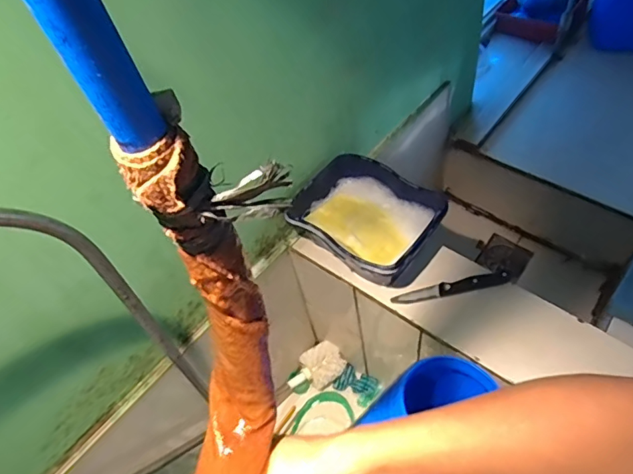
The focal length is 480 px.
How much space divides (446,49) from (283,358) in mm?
731

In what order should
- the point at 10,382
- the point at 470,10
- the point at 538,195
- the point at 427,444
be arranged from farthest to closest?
1. the point at 538,195
2. the point at 470,10
3. the point at 10,382
4. the point at 427,444

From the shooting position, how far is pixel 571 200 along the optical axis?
3.318 ft

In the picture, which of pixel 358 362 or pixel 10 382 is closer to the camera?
pixel 10 382

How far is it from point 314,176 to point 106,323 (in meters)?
0.356

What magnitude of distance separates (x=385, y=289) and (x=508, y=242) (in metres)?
0.607

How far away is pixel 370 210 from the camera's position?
723mm

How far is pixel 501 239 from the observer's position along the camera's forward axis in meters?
1.173

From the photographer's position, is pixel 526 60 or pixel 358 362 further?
pixel 526 60

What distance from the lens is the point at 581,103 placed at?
144.0 cm

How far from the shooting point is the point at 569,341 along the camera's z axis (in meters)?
0.606

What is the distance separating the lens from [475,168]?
1.117 meters

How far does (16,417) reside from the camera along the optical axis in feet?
1.826

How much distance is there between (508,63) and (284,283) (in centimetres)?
91.2

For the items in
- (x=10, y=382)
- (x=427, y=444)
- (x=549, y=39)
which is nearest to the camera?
(x=427, y=444)

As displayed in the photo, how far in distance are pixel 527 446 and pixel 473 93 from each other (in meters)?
1.036

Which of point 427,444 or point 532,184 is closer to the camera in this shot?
point 427,444

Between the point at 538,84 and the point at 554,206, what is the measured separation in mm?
545

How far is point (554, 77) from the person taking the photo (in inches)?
54.72

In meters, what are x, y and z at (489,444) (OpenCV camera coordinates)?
(0.121, 0.145, 0.332)

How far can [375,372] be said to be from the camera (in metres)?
0.989

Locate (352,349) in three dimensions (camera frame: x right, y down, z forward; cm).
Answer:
(7.4, 22.4, 96.9)

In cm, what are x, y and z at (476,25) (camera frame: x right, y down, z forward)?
(34.6, -45.6, 98.6)
